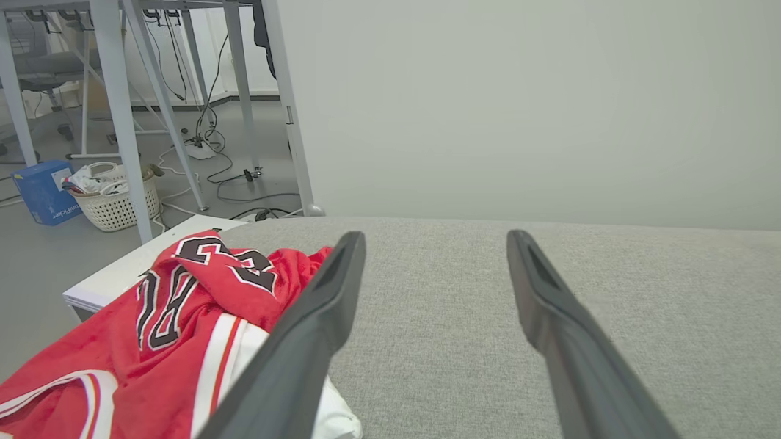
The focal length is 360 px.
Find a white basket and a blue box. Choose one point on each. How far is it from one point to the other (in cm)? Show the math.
White basket: pixel (106, 209), depth ≈ 119.1 cm
Blue box: pixel (51, 202), depth ≈ 125.1 cm
Offset in the image plane ≈ 27.9 cm
Depth offset = 125.1 - 119.1 = 6.0 cm
Straight-line distance = sqrt(offset in the image plane^2 + depth offset^2) = sqrt(27.9^2 + 6.0^2) = 28.5 cm
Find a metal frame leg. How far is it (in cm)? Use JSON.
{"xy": [129, 1], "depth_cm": 102.7}
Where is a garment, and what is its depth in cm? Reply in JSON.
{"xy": [86, 426], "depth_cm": 21.8}
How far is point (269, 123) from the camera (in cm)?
241.3
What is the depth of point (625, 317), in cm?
30.8
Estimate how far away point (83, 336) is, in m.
0.308
